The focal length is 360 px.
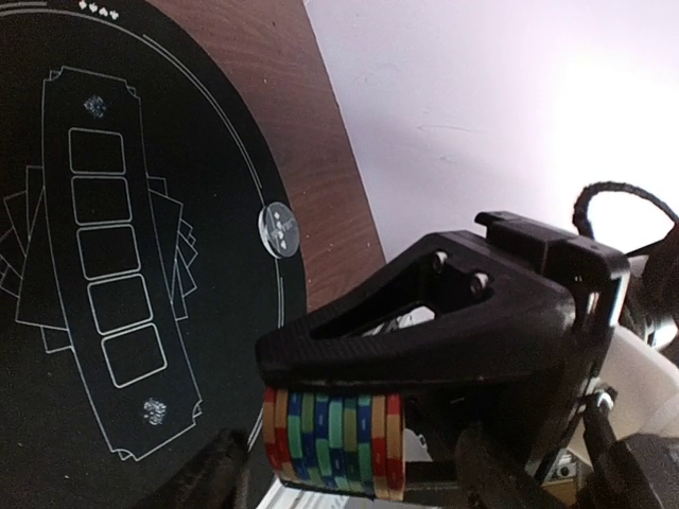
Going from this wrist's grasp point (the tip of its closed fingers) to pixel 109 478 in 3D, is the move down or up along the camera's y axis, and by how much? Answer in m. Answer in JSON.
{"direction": "down", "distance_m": 0.080}

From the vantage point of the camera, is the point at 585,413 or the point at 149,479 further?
the point at 149,479

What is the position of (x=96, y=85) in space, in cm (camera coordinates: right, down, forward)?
(-18.7, -13.2, 19.5)

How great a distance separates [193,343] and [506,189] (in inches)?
23.93

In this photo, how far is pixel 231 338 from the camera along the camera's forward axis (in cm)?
29.2

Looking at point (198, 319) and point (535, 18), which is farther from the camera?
point (535, 18)

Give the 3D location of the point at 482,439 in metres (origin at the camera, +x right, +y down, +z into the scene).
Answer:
(0.035, 0.046, 0.083)

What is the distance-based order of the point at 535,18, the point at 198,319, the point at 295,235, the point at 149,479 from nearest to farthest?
the point at 149,479 < the point at 198,319 < the point at 295,235 < the point at 535,18

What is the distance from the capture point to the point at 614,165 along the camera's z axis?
54.2 cm

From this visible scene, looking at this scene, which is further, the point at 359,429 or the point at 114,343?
the point at 114,343

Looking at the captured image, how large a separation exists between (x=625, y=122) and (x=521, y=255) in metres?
0.675

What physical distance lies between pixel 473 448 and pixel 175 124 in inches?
12.31

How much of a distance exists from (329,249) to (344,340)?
414 mm

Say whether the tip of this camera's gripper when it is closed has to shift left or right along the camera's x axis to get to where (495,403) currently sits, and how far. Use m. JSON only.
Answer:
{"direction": "right", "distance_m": 0.041}

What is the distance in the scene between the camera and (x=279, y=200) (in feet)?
1.317

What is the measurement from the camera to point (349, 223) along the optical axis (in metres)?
0.580

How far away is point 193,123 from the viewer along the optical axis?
0.290m

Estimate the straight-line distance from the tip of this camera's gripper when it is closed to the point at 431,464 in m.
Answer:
0.025

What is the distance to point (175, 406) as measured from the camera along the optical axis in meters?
0.222

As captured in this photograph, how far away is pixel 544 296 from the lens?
0.254 feet

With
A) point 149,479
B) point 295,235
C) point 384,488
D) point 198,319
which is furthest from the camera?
point 295,235

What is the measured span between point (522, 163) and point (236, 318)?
58.2cm

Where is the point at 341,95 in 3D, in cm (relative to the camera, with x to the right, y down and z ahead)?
(-1.9, -35.6, 69.6)

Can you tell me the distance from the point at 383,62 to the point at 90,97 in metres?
0.600

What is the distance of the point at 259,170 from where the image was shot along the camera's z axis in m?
0.375

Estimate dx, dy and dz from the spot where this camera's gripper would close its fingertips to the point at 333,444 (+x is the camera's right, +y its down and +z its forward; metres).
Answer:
(-0.005, -0.010, -0.016)

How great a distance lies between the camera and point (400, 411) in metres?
0.080
